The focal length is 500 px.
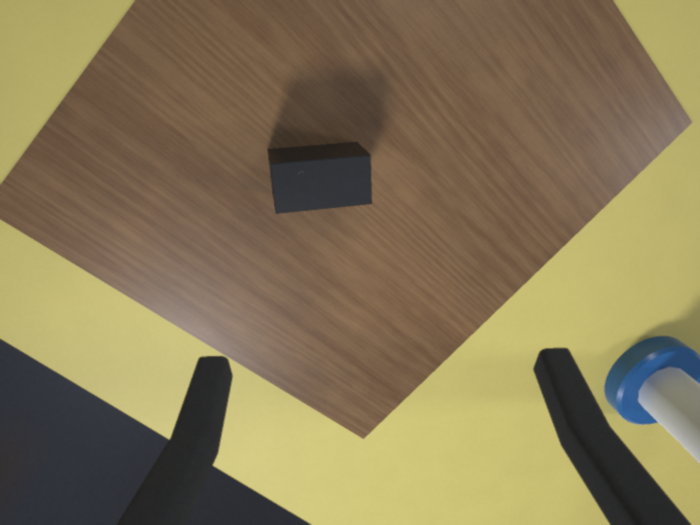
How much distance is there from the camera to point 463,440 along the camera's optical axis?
1.573 ft

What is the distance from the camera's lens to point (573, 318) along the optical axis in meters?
0.44

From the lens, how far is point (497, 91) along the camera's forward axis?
348mm

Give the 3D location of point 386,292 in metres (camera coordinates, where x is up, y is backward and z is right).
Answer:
(-0.023, -0.396, 0.029)

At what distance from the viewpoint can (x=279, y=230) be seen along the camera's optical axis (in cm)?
36.0

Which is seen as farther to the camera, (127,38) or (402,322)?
(402,322)

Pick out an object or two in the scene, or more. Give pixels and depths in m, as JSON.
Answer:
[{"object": "block", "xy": [320, 177], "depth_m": 0.305}]

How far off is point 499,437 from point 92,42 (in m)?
0.46

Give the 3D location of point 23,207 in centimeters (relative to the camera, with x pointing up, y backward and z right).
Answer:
(3.5, -32.1, -20.8)

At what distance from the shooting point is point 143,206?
0.34 meters

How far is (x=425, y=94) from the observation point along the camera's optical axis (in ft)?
1.11

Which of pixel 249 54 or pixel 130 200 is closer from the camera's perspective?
pixel 249 54

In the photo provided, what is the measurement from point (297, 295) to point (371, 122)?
0.452 feet

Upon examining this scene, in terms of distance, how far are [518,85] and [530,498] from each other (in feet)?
1.38

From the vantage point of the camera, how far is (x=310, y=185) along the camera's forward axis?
305mm

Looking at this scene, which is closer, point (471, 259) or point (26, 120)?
point (26, 120)

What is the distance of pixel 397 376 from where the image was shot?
43.3 cm

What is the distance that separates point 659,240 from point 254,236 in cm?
33.7
